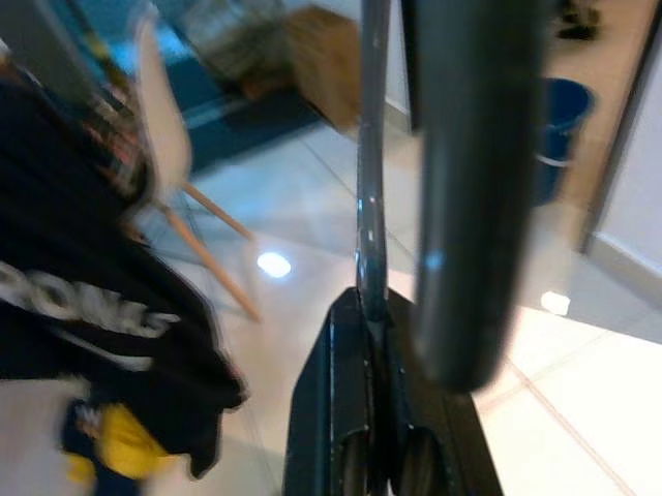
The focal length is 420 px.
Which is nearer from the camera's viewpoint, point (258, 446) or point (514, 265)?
point (514, 265)

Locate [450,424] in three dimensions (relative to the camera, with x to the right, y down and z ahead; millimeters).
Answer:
(19, 30, 68)

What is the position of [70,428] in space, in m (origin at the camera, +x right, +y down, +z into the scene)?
(-0.604, 0.444, 0.967)

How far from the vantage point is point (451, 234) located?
6.7 centimetres

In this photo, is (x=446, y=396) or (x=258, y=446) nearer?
(x=446, y=396)

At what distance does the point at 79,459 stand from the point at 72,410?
0.132m

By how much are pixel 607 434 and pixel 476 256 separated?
0.942m

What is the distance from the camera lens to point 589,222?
3.281 ft

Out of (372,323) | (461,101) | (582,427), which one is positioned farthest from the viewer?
(582,427)

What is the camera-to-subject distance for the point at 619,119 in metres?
0.837

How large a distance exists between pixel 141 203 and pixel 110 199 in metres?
0.059

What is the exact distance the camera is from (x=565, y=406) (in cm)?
82.6

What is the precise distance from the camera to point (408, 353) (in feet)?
0.247

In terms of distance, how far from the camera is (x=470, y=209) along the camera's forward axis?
0.065m

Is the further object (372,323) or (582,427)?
(582,427)

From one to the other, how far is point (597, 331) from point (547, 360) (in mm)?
130

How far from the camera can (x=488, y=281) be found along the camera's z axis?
6.8 centimetres

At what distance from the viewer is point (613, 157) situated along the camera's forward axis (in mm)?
871

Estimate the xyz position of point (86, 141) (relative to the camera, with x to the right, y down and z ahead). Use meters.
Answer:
(-0.492, -0.194, 0.841)

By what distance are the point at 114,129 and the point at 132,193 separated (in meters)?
0.139

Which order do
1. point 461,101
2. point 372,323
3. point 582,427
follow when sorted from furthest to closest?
point 582,427 → point 372,323 → point 461,101

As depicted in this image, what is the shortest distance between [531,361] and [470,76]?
0.977 metres

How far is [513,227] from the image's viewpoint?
2.62 inches
